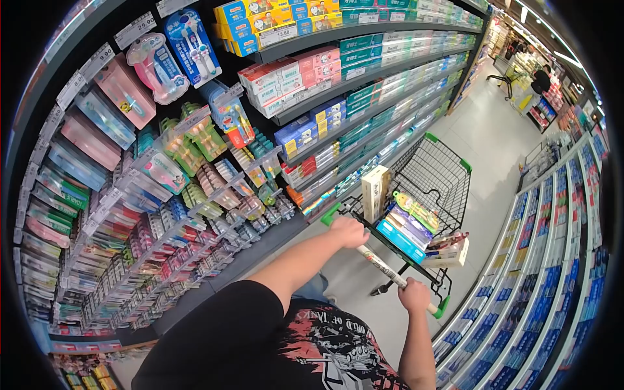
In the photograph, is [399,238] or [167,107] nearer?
[167,107]

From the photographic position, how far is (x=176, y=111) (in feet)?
1.466

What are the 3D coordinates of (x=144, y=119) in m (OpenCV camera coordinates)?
(-0.409, -0.205, 0.332)

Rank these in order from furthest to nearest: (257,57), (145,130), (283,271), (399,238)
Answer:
(399,238)
(145,130)
(257,57)
(283,271)

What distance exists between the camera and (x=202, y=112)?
38.5 centimetres

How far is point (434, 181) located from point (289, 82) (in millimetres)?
1056

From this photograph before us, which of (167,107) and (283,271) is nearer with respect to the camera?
(283,271)

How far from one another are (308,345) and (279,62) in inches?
25.06

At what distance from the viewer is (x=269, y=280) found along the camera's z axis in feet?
0.933

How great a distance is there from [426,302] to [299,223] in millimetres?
1035

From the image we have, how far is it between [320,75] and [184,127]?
424mm

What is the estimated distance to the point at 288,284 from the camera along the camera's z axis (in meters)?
0.317

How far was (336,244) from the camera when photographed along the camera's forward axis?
0.482 metres

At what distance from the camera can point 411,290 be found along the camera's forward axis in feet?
1.592

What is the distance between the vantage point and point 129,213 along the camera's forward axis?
1.866 feet

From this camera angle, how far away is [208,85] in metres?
0.452

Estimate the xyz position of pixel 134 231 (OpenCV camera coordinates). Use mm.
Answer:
(-786, 128, 628)

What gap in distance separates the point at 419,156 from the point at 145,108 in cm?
132.2

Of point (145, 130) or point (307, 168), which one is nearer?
point (145, 130)

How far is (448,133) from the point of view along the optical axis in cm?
170.9

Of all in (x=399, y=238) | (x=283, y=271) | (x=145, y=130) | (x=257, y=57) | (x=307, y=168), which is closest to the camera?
(x=283, y=271)

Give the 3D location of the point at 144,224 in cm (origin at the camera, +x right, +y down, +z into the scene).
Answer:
(-72.7, 9.6, 64.7)

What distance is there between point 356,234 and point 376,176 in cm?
25.7
